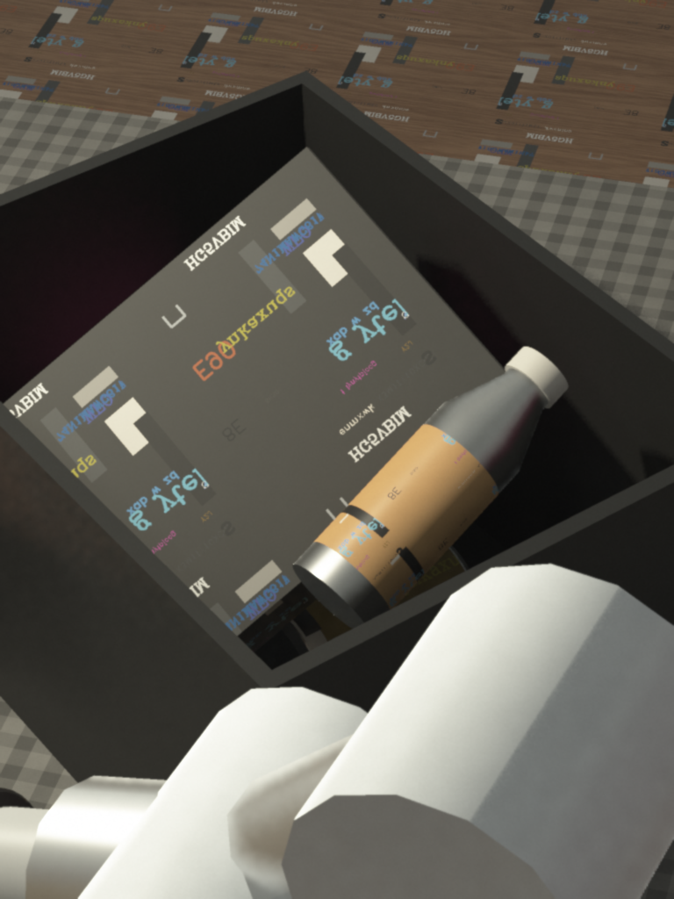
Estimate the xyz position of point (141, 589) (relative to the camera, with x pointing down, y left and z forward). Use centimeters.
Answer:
(6.4, 9.0, 130.8)

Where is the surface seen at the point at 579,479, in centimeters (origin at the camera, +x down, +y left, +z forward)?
(1.6, -13.0, 152.4)

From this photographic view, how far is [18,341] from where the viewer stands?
1.581 m

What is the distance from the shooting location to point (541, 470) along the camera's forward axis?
1.553 meters

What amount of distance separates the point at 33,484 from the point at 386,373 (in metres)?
0.189

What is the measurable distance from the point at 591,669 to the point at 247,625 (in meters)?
0.609

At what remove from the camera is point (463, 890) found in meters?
0.790

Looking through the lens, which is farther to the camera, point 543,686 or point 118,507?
point 118,507

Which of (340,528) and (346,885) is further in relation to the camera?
(340,528)

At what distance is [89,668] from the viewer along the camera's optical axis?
1411 mm

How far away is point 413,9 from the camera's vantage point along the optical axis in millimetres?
3356

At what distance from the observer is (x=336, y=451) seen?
1427mm

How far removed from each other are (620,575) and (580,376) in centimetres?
16.7

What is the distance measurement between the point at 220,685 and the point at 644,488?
22.1 centimetres

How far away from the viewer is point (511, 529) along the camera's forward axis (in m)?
1.610

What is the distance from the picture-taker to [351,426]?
1428mm

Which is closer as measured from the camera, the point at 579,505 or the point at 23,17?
the point at 579,505
